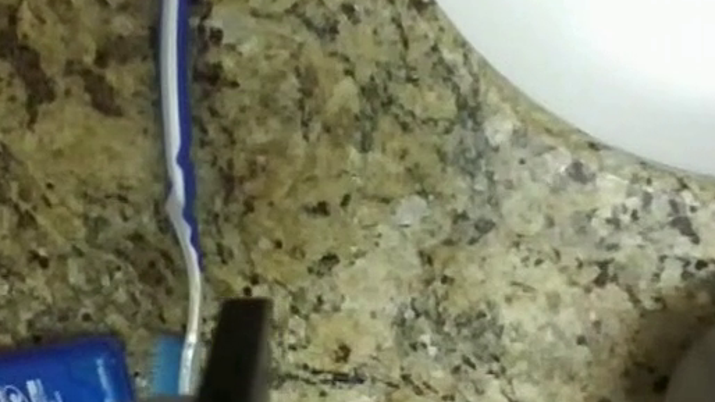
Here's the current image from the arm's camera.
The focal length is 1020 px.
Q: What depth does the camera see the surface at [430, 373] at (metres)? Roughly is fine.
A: The surface at [430, 373] appears at a camera distance of 0.36 m.
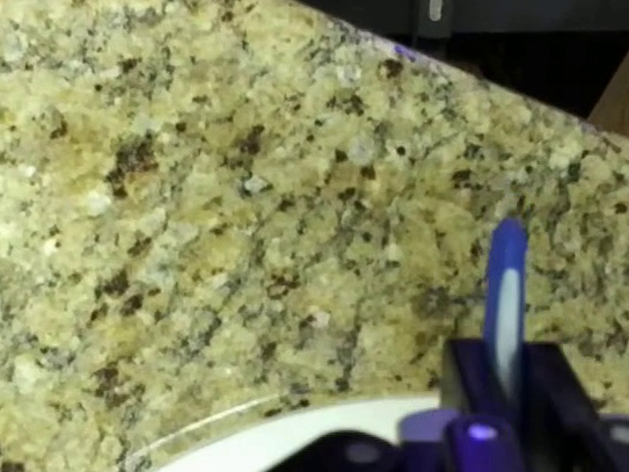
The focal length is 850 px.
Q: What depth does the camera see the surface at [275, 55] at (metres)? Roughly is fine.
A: The surface at [275, 55] appears at a camera distance of 0.33 m.
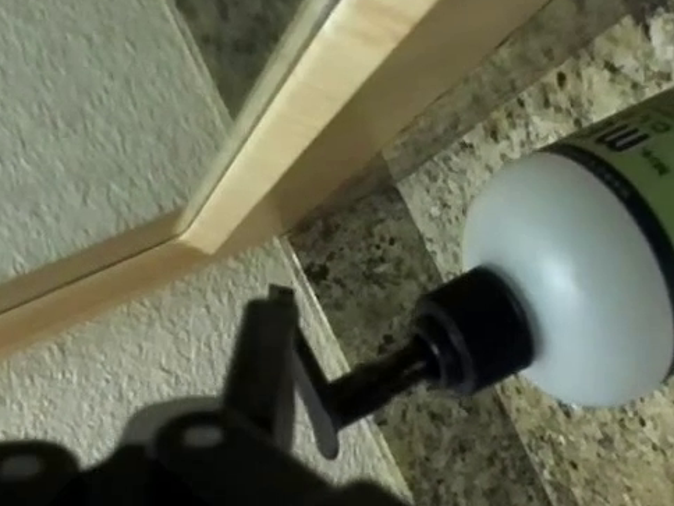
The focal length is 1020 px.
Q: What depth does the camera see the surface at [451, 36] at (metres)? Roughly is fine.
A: The surface at [451, 36] appears at a camera distance of 0.24 m.
